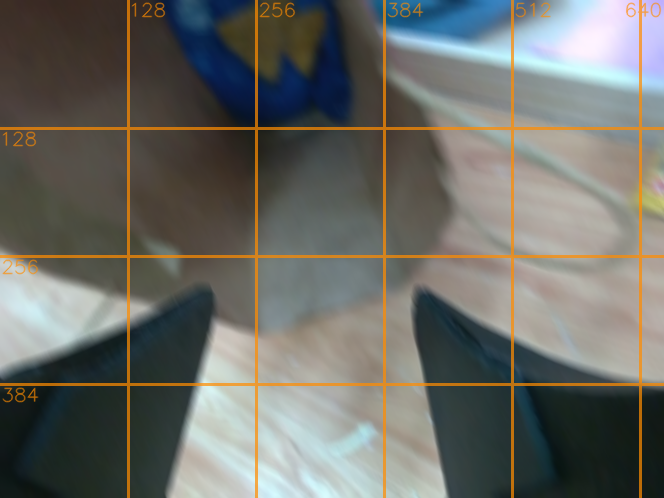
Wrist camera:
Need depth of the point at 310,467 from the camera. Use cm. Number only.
27.7
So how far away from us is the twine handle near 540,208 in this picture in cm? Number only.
31.7
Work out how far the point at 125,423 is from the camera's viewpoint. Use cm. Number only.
8.5
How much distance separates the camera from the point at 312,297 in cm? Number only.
33.4
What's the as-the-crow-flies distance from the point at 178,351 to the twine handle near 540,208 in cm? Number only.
29.7
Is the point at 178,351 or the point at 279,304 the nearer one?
point at 178,351
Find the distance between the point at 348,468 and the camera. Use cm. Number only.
27.0
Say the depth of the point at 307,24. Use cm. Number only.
31.3
